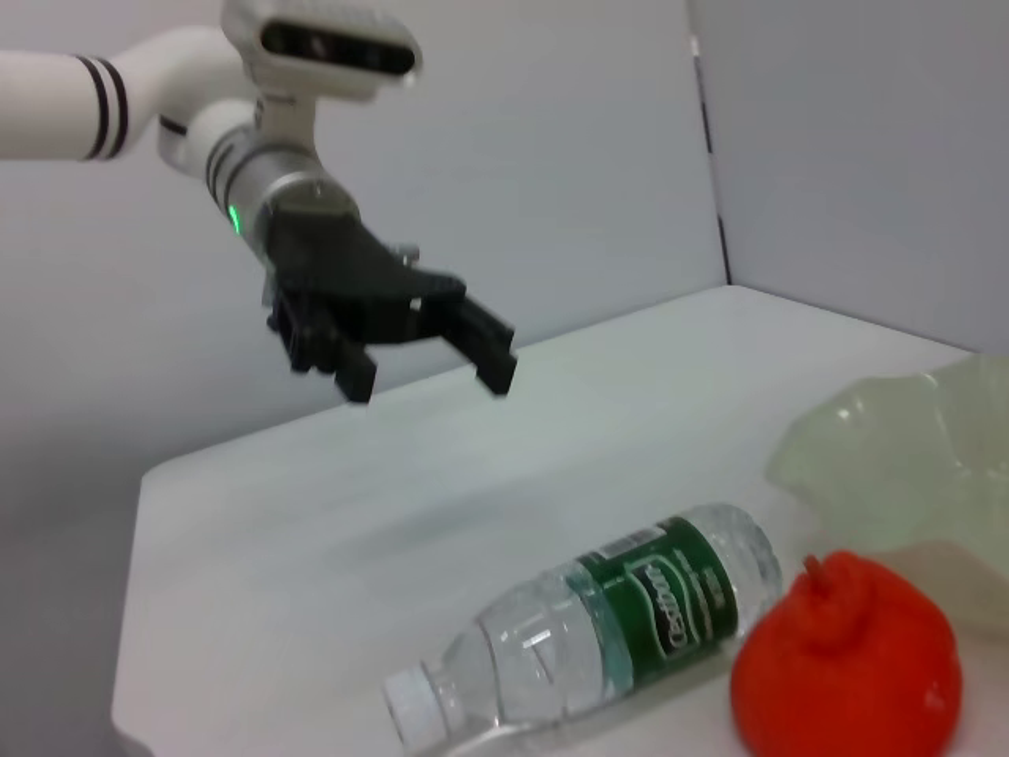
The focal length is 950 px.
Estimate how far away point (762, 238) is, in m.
0.894
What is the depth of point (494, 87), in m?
0.846
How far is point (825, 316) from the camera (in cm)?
82.6
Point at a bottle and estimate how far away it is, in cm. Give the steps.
Pixel: (607, 615)
Opposite edges: (394, 723), (771, 549)
Span in pixels = sqrt((771 - 394)^2 + (723 - 549)^2) = 415 px
True span: about 17.7 cm
Depth = focal length * true span / span in pixels = 950 * 17.7 / 415 = 40.5 cm
